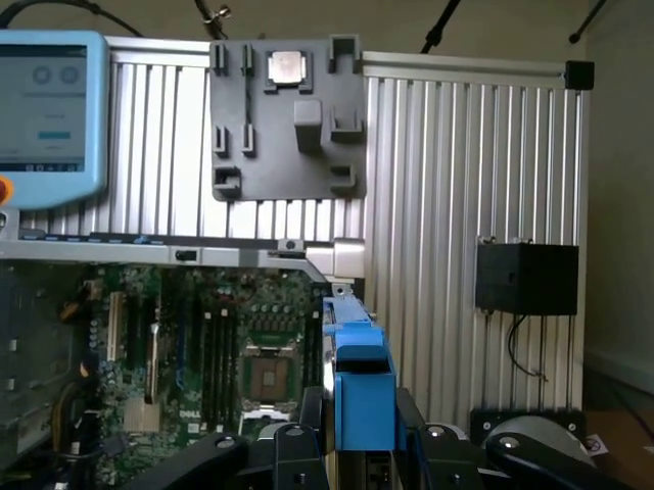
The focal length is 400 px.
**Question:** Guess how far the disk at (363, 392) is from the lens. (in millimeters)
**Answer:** 121 mm, roughly.

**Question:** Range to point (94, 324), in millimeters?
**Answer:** It's 509 mm away.

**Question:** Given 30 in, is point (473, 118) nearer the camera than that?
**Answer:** Yes

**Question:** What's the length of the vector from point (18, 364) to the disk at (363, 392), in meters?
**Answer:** Best guess: 0.431 m.

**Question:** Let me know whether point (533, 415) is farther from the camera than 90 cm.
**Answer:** No

